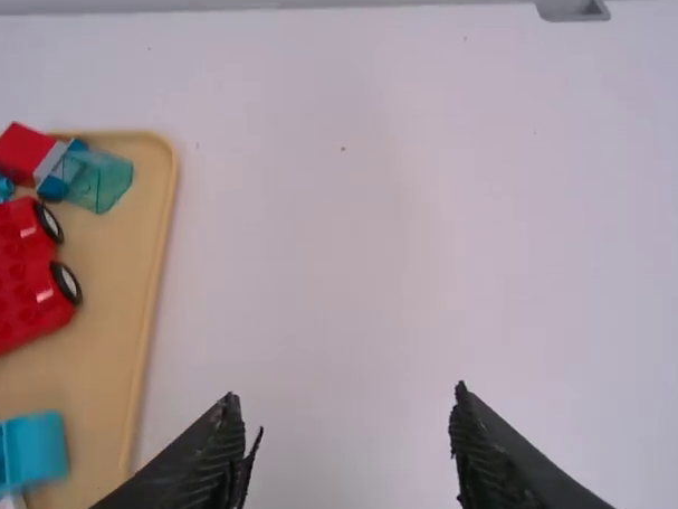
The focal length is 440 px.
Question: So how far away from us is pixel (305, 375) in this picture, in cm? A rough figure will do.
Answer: 25 centimeters.

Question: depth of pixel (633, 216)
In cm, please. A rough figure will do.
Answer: 30 centimeters.

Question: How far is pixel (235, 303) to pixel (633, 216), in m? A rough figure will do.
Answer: 0.28 meters.

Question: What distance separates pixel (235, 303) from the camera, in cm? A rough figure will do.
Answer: 27 centimeters.

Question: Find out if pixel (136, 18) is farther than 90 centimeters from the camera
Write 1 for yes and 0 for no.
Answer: 0

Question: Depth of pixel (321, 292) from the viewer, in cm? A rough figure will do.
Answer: 27 centimeters.

